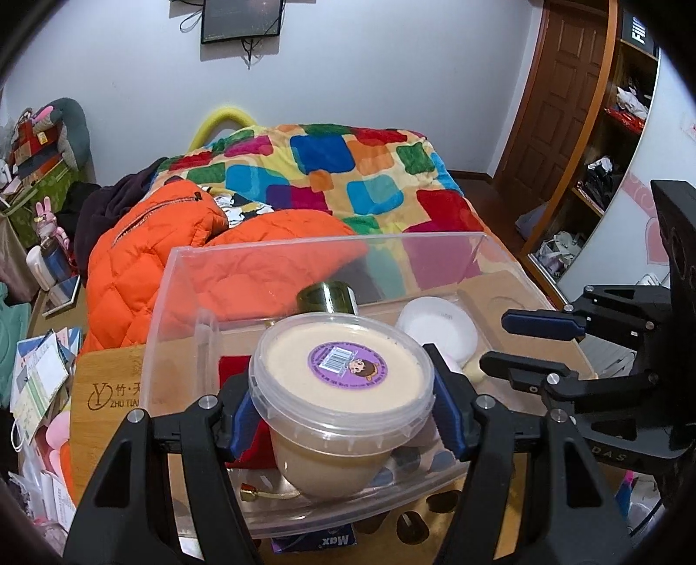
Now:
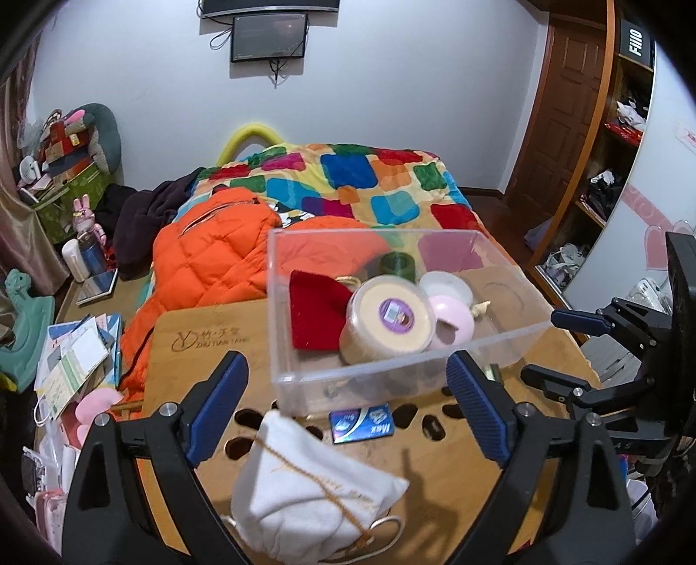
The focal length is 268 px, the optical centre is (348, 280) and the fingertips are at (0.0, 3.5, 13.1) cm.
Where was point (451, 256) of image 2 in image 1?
[448, 265]
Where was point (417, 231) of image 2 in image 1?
[397, 233]
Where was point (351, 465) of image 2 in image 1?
out of view
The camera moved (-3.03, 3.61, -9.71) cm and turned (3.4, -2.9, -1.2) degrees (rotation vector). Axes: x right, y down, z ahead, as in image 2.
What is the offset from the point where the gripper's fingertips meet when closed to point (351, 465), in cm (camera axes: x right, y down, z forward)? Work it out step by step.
Match in image 1: out of view, so can't triangulate
Estimated depth ≈ 14.4 cm
Right of the camera ≈ 0.2 cm
Down from the camera ≈ 12.1 cm
From the fingertips = (right, down, depth) − fingertips = (0.2, 12.1, 14.4) − (0.0, 3.5, 13.1) = (0.2, 8.6, 1.3) cm
If I closed now, would that point be between the fingertips? no
